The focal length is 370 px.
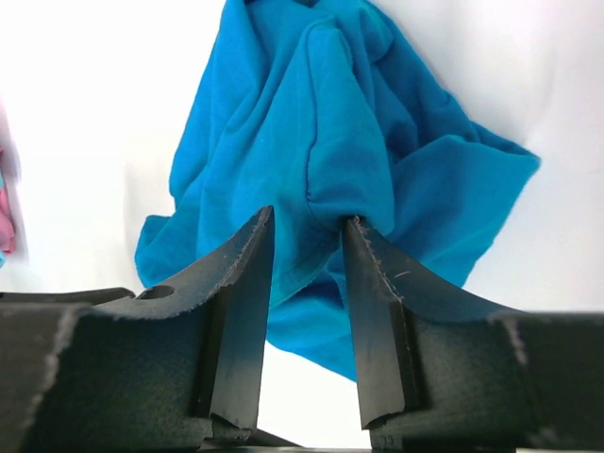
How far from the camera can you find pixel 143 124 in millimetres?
327

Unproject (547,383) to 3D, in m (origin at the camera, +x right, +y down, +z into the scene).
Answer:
(0.025, 0.016, 0.037)

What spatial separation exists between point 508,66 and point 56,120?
1.385 ft

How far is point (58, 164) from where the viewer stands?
15.33 inches

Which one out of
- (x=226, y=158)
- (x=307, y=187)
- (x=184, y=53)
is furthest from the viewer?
(x=184, y=53)

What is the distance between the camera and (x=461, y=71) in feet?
0.689

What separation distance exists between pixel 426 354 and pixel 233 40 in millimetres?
194

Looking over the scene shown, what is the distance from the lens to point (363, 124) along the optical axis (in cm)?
15.4

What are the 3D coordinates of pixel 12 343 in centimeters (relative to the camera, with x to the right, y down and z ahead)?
(-3.1, 1.2, 3.8)

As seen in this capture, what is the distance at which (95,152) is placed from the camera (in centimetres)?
35.9

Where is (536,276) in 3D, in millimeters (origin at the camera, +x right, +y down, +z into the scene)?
(124, 26, 197)

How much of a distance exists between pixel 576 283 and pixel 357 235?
0.465 feet

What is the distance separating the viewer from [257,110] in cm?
19.5

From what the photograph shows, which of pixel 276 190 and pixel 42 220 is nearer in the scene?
pixel 276 190

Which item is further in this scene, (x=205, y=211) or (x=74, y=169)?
(x=74, y=169)

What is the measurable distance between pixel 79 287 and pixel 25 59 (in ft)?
0.868

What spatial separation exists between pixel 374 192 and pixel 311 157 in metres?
0.030

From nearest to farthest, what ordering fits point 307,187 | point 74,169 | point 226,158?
point 307,187 < point 226,158 < point 74,169

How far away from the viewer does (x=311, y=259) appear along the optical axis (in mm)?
171

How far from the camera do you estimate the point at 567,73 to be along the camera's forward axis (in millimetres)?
188

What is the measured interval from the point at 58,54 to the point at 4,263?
0.851 ft

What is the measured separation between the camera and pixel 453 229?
0.180 m

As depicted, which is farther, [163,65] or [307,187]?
[163,65]
